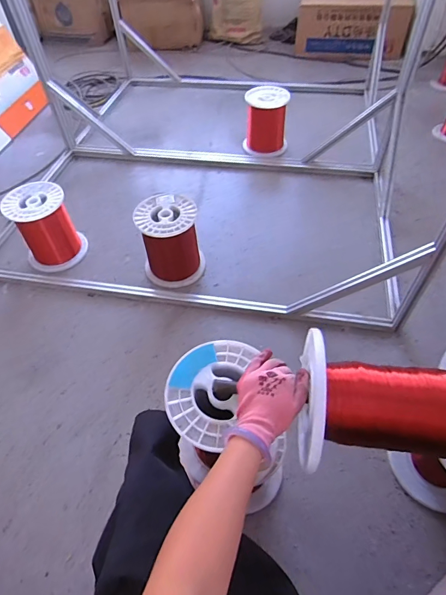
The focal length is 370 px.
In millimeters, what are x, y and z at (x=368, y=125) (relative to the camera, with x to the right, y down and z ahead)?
(666, -788, 1701)

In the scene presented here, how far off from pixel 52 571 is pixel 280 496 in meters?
0.505

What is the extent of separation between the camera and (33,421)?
0.970 meters

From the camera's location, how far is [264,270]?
126.0 centimetres

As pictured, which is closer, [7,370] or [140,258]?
[7,370]

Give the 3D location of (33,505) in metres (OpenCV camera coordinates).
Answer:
(-0.435, 0.478, 0.855)

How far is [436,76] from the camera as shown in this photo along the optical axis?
1.919m

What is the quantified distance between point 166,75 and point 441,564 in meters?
2.415

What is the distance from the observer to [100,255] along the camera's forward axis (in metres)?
1.341

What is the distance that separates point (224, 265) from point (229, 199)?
39.2 centimetres

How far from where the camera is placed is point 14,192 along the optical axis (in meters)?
1.229

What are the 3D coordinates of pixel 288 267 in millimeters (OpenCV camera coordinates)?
(221, -101, 1251)

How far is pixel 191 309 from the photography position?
1197 mm

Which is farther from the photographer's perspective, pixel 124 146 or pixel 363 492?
pixel 124 146

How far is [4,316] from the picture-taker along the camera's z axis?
118.3 centimetres

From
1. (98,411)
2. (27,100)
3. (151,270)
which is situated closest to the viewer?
(98,411)

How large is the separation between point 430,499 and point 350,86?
1917 mm

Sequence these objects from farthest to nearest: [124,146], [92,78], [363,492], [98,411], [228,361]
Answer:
[92,78], [124,146], [98,411], [363,492], [228,361]

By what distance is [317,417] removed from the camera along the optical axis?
1.506 ft

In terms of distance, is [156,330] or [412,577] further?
[156,330]

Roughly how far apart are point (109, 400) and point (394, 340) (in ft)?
2.694

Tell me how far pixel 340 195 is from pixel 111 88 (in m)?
1.471

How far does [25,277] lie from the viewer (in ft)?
4.210
